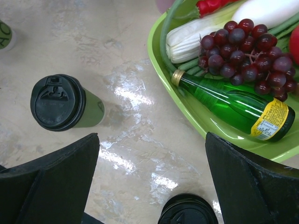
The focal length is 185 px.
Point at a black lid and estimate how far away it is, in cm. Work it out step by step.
Position in the image: (189, 212)
Opposite edges: (163, 208), (212, 208)
Apparent size = 212 - 163 = 49 px
Actual size ≈ 7.6 cm
Distance = focal length · actual size / apparent size = 185 · 7.6 / 49 = 28.7 cm
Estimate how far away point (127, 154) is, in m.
0.359
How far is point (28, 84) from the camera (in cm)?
43.2
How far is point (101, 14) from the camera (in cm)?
41.5
